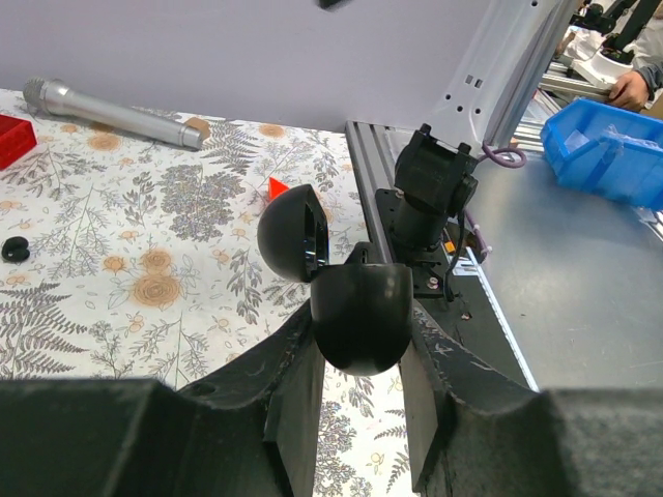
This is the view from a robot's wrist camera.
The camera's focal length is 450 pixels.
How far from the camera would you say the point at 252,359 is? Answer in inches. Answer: 3.6
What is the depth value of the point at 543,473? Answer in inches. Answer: 1.4
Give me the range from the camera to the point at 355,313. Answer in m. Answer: 0.094
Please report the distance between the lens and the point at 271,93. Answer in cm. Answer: 74.6
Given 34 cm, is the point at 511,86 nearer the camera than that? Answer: Nope
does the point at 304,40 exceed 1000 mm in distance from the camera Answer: Nope
